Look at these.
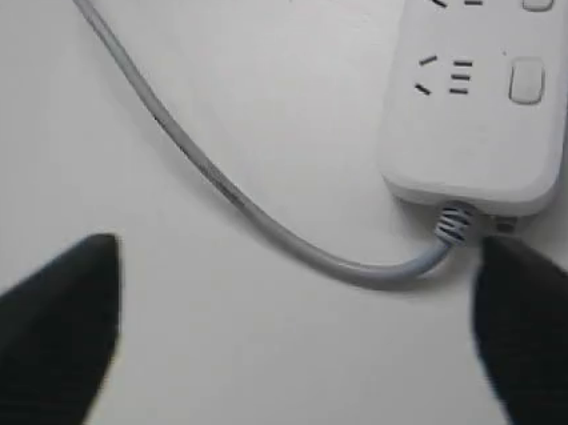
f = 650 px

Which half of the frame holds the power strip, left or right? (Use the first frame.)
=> Right.
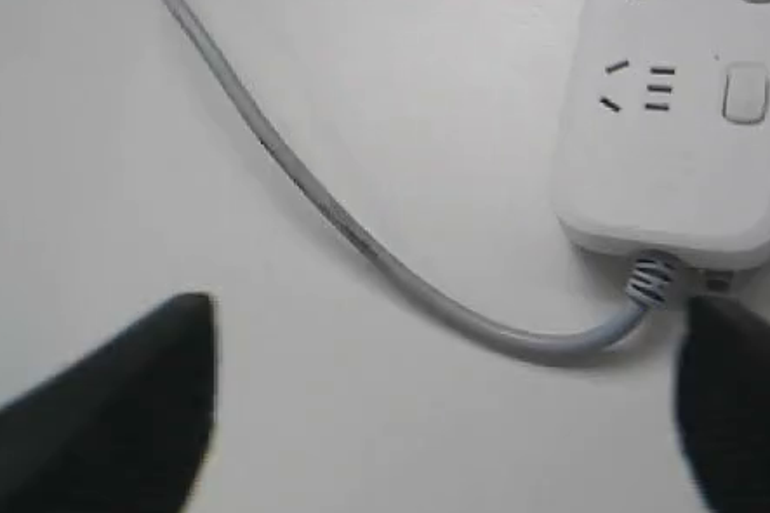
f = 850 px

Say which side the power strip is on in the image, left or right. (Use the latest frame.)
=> Right.
